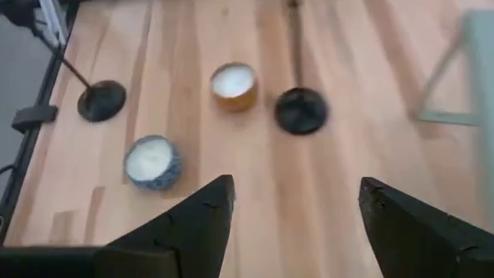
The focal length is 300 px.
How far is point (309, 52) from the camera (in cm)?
44.1
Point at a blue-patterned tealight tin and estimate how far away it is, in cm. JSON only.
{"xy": [153, 164], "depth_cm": 33.9}
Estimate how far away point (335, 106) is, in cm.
39.0
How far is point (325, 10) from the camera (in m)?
0.479
